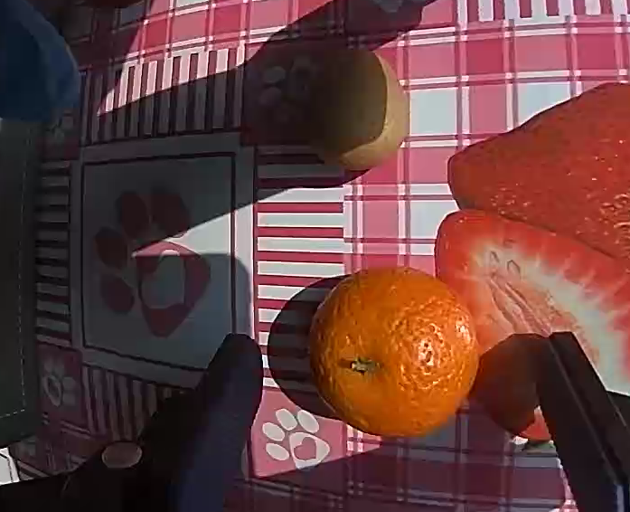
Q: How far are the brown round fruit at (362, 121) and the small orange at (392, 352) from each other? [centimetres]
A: roughly 4.9 cm
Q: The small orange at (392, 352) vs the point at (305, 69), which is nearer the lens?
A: The small orange at (392, 352), I think.
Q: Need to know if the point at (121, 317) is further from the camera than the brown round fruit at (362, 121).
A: yes
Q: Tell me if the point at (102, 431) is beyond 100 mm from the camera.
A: yes
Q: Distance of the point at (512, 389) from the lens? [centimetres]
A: About 12.4 cm.
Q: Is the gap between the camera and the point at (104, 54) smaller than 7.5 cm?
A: no
